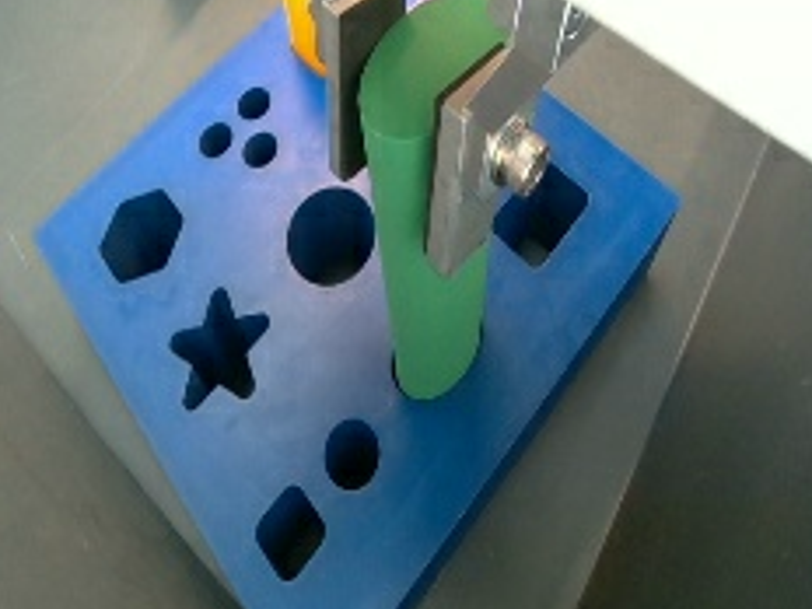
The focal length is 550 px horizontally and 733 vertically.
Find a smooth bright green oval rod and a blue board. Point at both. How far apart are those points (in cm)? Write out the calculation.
Smooth bright green oval rod: at (435, 320), depth ≈ 18.2 cm
Blue board: at (327, 495), depth ≈ 21.9 cm
Offset across the image ≈ 6.6 cm
Depth offset = 21.9 - 18.2 = 3.7 cm
Total distance = √(offset across the image² + depth offset²) = √(6.6² + 3.7²) = 7.6 cm
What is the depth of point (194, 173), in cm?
28.9
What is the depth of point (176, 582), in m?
0.242
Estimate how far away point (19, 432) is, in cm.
26.2
